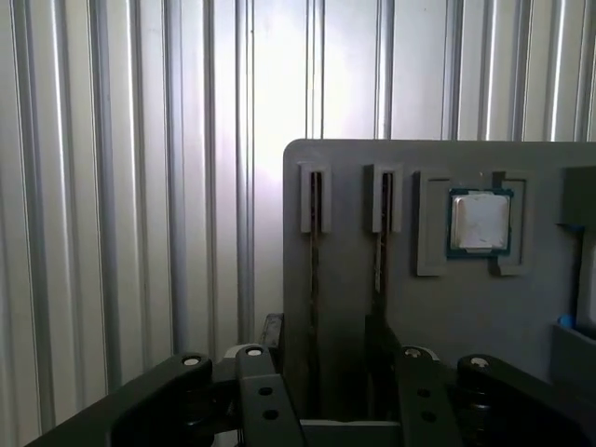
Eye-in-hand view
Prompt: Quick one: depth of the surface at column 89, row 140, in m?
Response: Roughly 0.205 metres.

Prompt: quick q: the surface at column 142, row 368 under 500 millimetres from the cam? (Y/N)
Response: Y.

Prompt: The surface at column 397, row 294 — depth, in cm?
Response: Roughly 21.0 centimetres.

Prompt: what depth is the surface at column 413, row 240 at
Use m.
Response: Roughly 0.206 metres.

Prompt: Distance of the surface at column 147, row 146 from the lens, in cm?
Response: Roughly 20.7 centimetres.

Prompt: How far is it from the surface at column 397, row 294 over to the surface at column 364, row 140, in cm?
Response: Roughly 8.9 centimetres.

